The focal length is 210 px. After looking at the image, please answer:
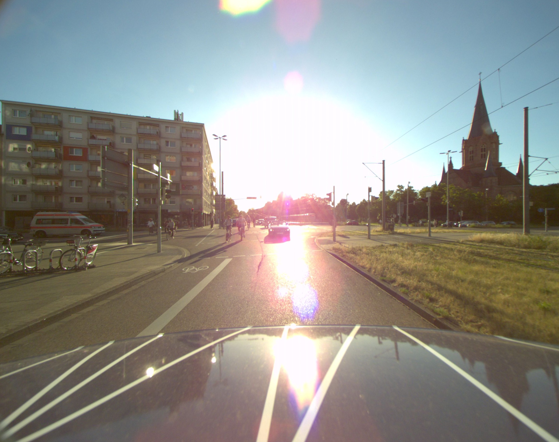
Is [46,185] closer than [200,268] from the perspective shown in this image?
No

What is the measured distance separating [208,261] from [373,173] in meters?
18.4

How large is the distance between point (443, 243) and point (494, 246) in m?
2.29

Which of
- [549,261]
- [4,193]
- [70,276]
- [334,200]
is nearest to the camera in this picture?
[70,276]

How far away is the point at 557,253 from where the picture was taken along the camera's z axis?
26.9ft

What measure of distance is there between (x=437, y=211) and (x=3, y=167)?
108030 mm

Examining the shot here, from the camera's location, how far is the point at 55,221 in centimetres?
2082

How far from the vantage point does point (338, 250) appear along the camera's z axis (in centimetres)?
944

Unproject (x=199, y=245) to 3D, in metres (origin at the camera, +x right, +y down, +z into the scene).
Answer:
(-5.20, 1.60, 14.11)

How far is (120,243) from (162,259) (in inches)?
399

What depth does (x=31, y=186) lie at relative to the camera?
36897 mm

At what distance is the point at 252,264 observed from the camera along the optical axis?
791 centimetres

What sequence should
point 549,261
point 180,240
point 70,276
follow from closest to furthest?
1. point 70,276
2. point 549,261
3. point 180,240

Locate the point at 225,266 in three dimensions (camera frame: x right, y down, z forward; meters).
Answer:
(-1.93, 1.64, 7.68)

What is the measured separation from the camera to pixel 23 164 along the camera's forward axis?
36.7 meters

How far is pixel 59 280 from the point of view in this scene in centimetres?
611

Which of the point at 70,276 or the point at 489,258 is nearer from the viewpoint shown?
the point at 70,276

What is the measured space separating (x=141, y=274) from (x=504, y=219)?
108m

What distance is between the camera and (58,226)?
816 inches

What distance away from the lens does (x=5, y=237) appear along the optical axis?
1615 cm

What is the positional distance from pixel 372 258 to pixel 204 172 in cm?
4321

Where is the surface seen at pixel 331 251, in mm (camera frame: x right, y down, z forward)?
(2469, 1423, 9732)

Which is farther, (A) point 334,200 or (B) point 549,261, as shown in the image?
(A) point 334,200
